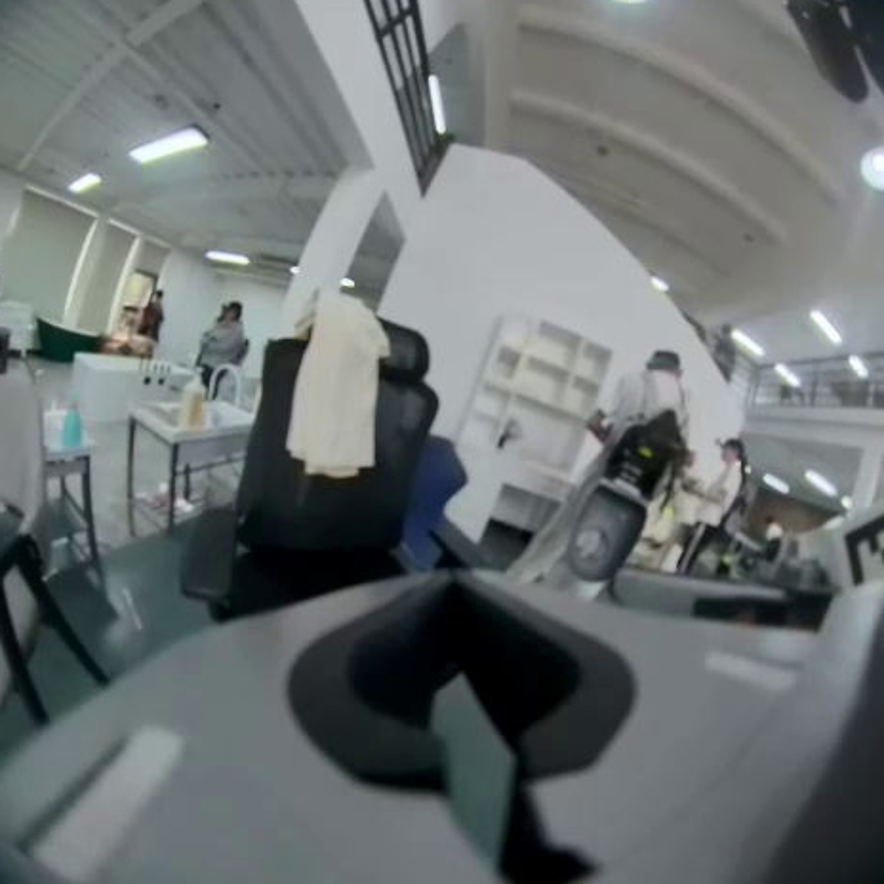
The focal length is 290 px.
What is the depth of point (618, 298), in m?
2.372
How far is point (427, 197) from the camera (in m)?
2.396
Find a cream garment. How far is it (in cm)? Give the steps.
Location: (338, 383)
Endpoints: (296, 379), (378, 385)
Span in pixels = √((378 - 296)² + (385 - 379)²) = 82 px
Actual span ≈ 20.7 cm
Distance from the camera = focal length × actual span / span in pixels = 290 × 20.7 / 82 = 73.2 cm
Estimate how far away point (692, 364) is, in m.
2.382
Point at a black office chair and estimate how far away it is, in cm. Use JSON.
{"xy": [313, 513], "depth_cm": 71.5}
